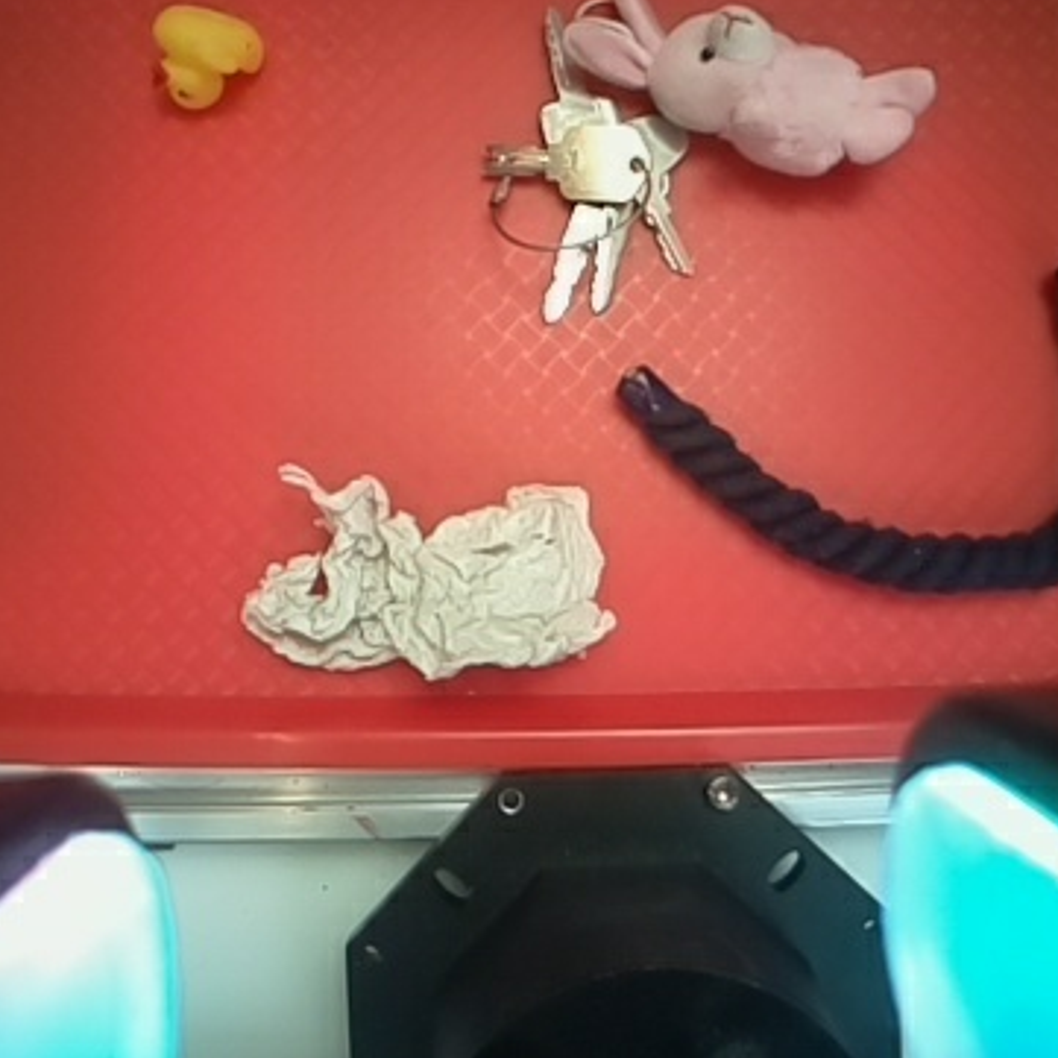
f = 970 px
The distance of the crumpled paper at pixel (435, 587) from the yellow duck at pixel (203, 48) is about 18.0 cm.
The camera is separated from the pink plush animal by 27.2 cm.
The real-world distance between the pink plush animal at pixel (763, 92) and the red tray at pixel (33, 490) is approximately 24.5 cm.
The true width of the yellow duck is 3.0 cm.
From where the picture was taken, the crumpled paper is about 26.0 cm away.
